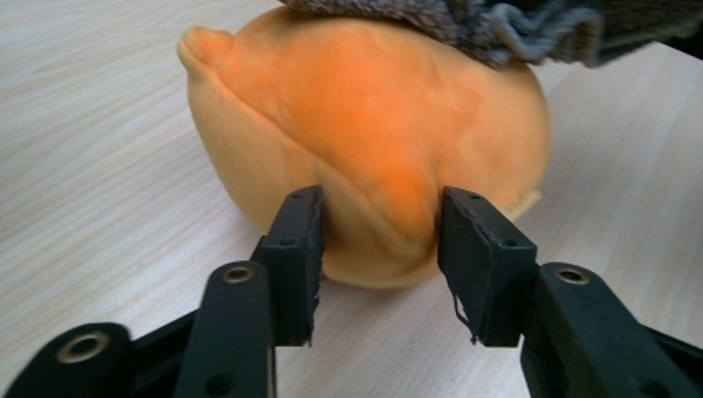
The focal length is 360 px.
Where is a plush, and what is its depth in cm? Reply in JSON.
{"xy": [373, 150], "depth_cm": 10.9}
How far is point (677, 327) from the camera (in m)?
0.170
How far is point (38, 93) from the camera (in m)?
0.212
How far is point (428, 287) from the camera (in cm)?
16.7
